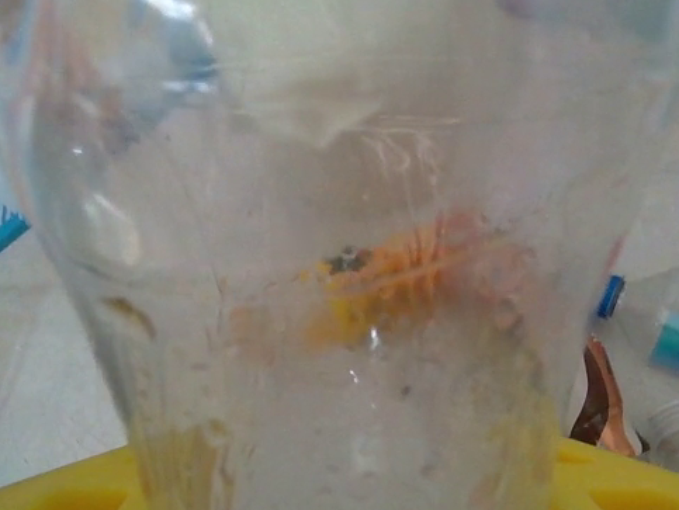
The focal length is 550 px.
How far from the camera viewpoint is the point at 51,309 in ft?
1.75

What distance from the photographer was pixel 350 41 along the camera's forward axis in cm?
23.0

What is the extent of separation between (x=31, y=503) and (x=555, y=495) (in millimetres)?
64

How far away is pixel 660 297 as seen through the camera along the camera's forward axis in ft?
1.07

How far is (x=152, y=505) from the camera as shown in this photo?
0.07 m

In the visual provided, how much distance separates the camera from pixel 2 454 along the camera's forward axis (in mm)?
454

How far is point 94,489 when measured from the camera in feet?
0.23

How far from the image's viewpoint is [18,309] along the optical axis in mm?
547

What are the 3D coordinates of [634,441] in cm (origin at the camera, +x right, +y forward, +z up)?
(16.3, 30.0, -10.3)

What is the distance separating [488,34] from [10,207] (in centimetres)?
61.0

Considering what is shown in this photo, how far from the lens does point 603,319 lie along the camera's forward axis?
36.8 cm

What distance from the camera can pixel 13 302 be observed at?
55.5cm

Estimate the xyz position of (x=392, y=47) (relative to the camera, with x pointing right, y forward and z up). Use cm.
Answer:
(2.3, 23.6, 9.0)

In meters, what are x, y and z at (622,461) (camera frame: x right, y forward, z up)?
(0.039, 0.075, -0.028)
